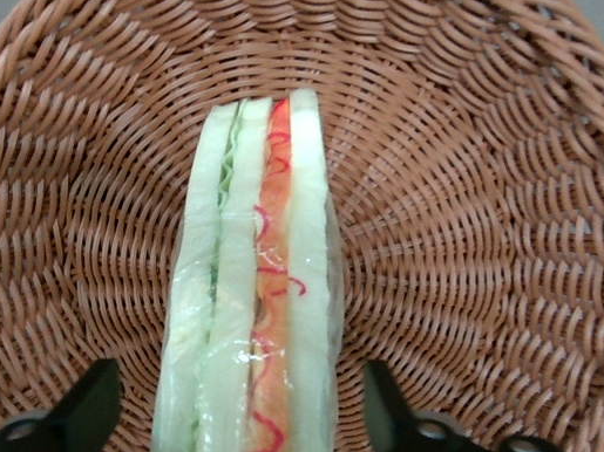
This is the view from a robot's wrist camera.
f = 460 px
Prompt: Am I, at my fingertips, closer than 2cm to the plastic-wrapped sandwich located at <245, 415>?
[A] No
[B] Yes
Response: [A] No

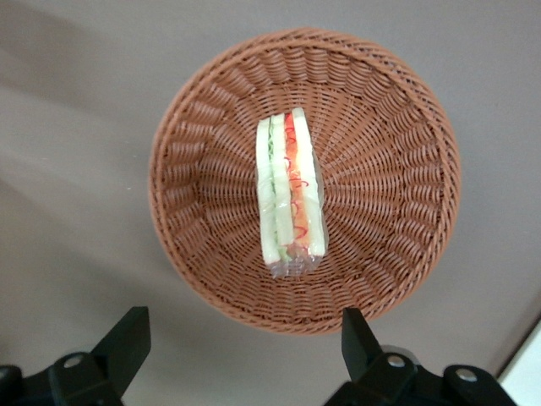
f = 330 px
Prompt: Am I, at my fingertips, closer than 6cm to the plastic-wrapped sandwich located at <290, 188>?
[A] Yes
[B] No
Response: [B] No

